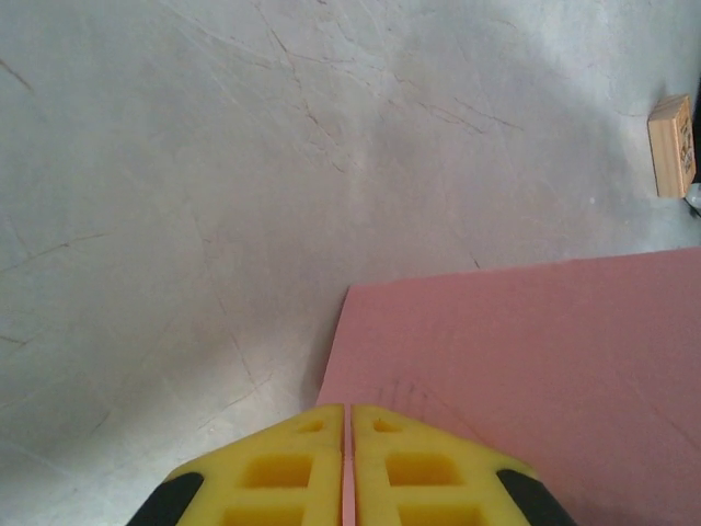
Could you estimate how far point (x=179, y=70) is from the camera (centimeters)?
Approx. 9 centimeters.
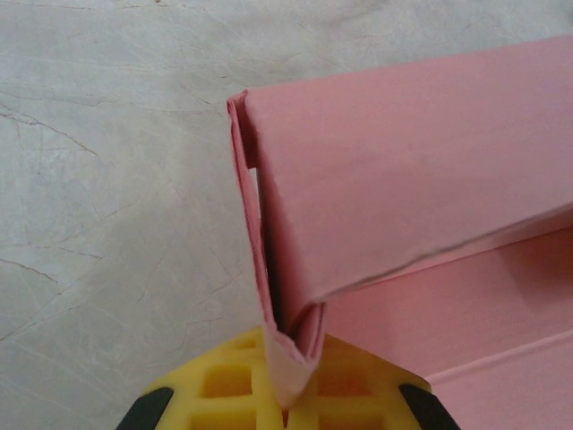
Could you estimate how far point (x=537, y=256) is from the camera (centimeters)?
Approx. 15 centimeters.
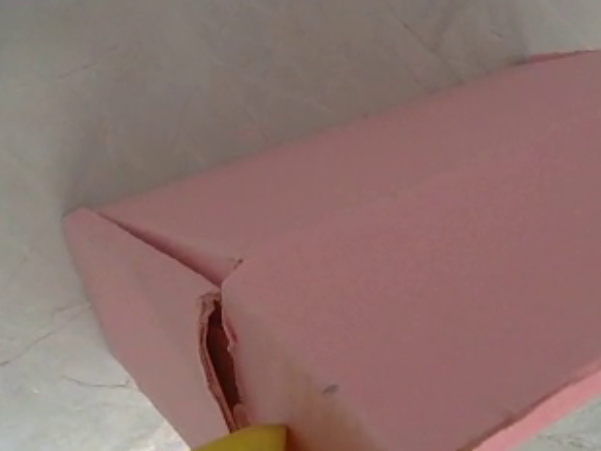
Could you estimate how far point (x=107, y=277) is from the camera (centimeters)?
Approx. 16 centimeters.
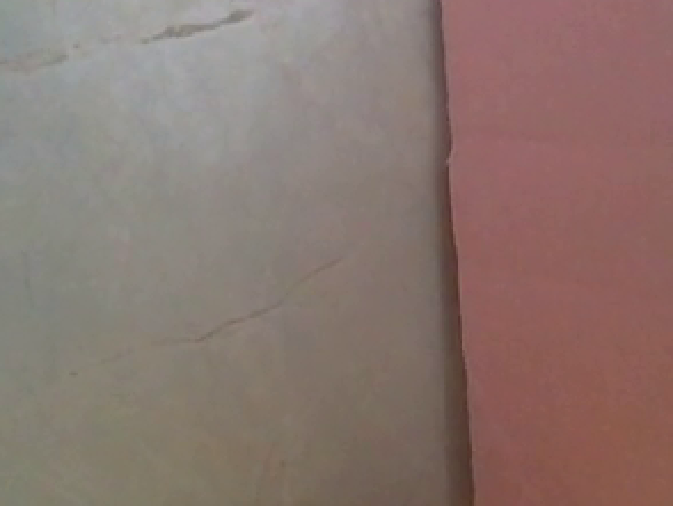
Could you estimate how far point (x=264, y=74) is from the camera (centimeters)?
Approx. 8 centimeters.
